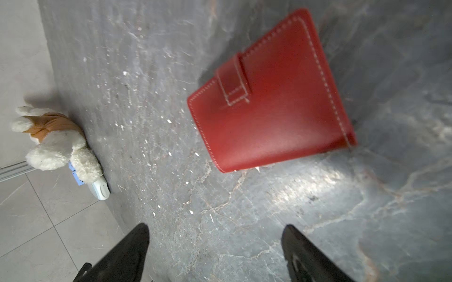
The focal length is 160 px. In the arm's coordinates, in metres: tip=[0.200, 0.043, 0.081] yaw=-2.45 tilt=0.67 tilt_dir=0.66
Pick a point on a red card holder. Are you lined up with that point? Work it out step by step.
Red card holder: pixel (269, 114)
Going straight down, the gripper lands at: (263, 170)
Error right in the picture ≈ 0.006 m
Error up in the picture ≈ 0.056 m
Picture right, in the arm's axes = (cos(yaw), sin(yaw)) = (cos(-2.45), sin(-2.45)) = (-0.770, -0.638)
Picture up, in the arm's axes = (-sin(yaw), cos(yaw)) = (0.638, -0.770)
Move = error right × picture right + error up × picture up = 0.006 × (-0.770, -0.638) + 0.056 × (0.638, -0.770) = (0.031, -0.047) m
Target = tip + move = (0.200, 0.043) + (0.031, -0.047) = (0.231, -0.004) m
Distance to move = √(0.031² + (-0.047)²) = 0.056 m
Lined up (within 0.02 m)? 0.056 ≥ 0.02, so no
